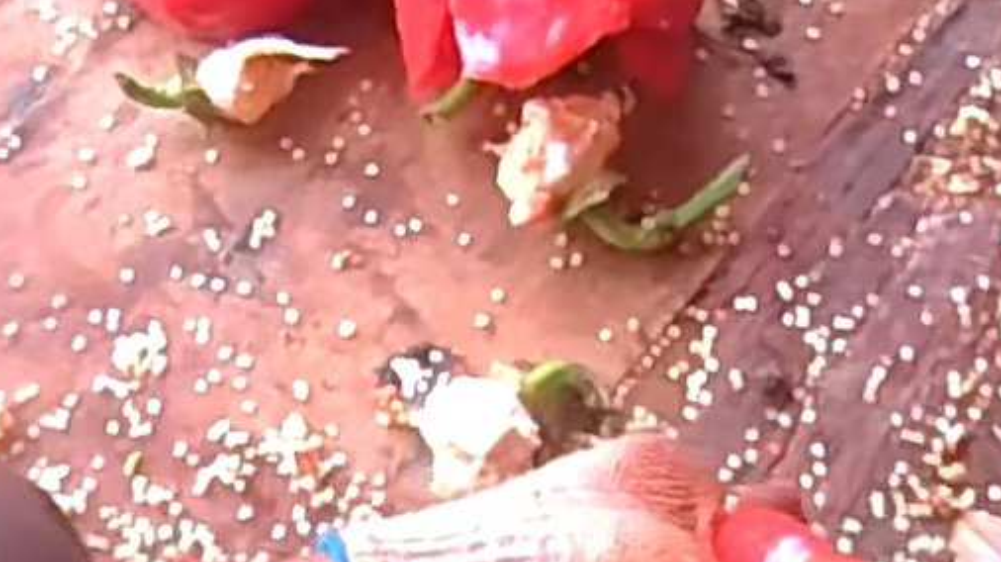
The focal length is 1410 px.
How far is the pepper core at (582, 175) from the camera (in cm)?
49.0
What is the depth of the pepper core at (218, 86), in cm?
50.6
